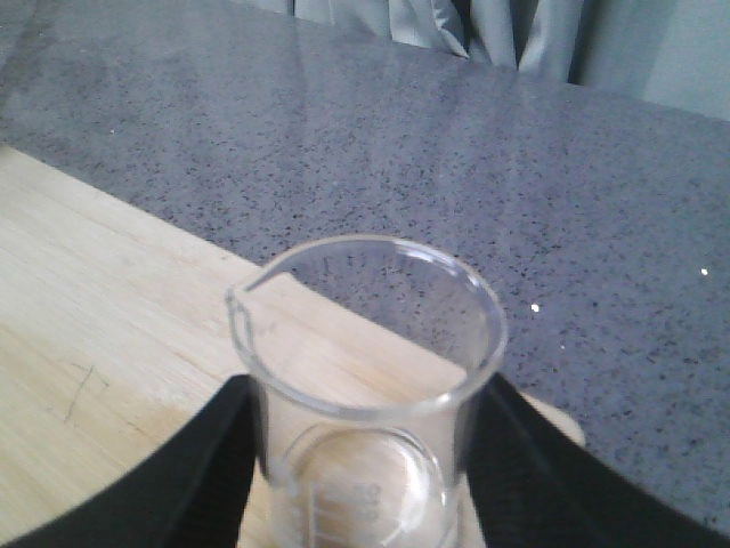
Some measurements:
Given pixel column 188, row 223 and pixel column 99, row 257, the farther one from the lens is pixel column 188, row 223.
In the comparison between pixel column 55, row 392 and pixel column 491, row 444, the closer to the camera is pixel column 491, row 444.
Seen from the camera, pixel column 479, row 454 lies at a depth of 10.7 centimetres.
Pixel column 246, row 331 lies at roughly 10.0 centimetres from the camera.
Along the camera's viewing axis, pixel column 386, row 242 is 11.6 centimetres out.
